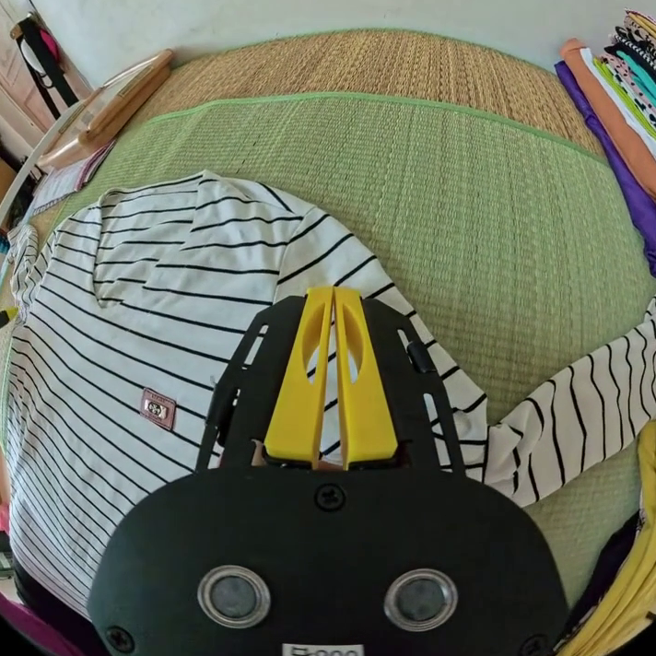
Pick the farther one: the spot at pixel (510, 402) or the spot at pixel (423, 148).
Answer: The spot at pixel (423, 148)
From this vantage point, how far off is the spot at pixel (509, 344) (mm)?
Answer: Approximately 190 millimeters
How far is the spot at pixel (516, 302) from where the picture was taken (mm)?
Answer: Approximately 195 millimeters
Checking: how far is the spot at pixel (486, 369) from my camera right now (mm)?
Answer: Approximately 190 millimeters
